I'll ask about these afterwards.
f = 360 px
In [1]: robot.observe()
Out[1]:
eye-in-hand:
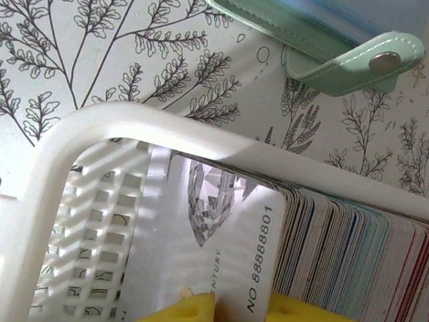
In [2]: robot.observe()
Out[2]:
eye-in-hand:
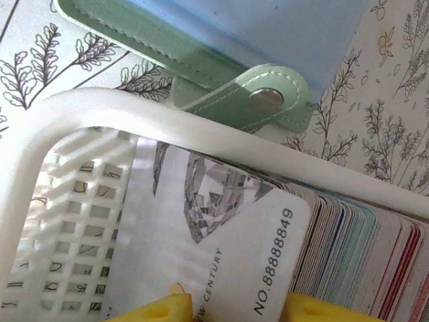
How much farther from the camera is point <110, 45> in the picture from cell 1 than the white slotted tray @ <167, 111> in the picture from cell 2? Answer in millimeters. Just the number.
33

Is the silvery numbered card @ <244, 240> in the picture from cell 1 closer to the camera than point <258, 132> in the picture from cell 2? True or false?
True

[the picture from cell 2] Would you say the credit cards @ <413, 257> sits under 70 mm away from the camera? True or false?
False

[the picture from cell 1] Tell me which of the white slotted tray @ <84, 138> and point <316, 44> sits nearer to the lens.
white slotted tray @ <84, 138>

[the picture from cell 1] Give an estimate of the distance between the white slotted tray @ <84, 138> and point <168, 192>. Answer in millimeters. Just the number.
37

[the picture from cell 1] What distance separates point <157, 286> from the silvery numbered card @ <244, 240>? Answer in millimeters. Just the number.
45

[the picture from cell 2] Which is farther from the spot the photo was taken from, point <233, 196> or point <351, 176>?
point <351, 176>

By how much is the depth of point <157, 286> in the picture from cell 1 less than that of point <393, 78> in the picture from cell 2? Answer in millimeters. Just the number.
66

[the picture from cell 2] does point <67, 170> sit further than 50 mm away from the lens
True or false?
True

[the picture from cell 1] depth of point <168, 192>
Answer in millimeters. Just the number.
114

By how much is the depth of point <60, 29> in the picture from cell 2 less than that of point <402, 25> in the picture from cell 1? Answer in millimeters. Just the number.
45

